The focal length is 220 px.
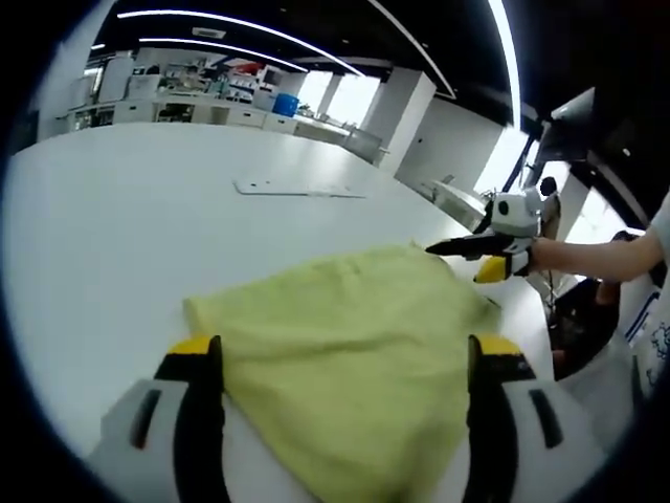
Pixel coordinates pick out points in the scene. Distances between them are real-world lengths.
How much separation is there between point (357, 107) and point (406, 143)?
6.042 feet

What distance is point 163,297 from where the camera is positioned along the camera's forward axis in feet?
0.408

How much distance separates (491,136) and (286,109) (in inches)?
163.11

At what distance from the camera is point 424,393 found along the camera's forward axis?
0.463ft

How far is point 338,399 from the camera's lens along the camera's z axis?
11.8 cm

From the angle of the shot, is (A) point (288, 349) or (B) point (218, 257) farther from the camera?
(B) point (218, 257)

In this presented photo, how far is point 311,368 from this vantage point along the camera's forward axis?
0.132 metres

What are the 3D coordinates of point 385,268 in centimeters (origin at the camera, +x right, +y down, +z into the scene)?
(5.3, 2.8, 27.3)

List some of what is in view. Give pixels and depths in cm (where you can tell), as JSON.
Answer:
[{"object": "white table", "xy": [94, 231]}, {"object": "flat white strip", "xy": [298, 190], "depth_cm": 38.2}]

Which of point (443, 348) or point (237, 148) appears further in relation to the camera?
point (237, 148)

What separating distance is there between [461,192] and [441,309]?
3049 mm

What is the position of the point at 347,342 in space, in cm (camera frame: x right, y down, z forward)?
(0.3, 7.5, 16.1)

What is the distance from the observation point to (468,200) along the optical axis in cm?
215.8

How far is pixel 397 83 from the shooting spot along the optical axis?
11.270 ft

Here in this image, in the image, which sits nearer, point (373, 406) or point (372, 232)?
point (373, 406)

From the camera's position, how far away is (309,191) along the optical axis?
0.399m

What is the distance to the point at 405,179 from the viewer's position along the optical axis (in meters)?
4.947

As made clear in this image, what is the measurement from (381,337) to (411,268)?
14.5cm
